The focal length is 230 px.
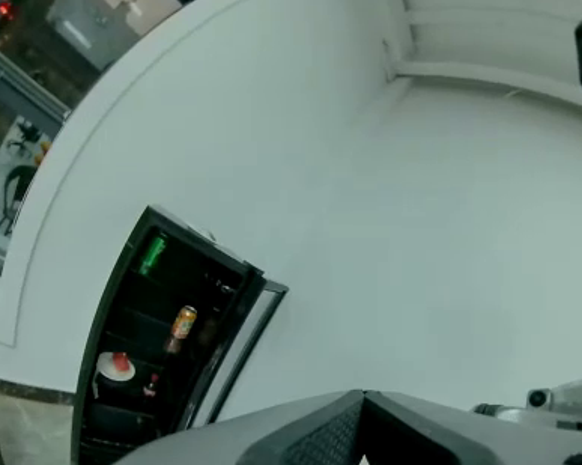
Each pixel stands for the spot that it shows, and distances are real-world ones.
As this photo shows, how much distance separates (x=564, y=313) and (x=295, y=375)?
1.102 metres

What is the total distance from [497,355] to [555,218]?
648 millimetres

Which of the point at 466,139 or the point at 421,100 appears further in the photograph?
the point at 421,100

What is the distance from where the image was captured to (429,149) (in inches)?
41.10

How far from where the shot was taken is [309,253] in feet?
3.646

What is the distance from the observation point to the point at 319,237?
112.8cm

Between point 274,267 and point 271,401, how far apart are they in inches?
25.37

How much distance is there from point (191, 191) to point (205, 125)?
26.6 centimetres

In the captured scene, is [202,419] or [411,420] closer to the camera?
[411,420]

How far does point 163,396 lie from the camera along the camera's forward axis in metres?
0.773

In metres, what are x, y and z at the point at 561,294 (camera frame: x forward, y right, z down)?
(0.421, 0.942, 0.167)

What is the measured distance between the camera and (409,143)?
113.9 cm

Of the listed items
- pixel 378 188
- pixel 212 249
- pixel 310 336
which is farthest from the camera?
pixel 378 188

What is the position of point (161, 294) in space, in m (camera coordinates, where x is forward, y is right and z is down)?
(0.824, -0.492, 0.208)

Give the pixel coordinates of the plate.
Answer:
(112,372)

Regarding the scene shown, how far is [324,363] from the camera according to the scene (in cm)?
80.5

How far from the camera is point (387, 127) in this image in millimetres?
1298

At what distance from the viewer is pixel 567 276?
431mm
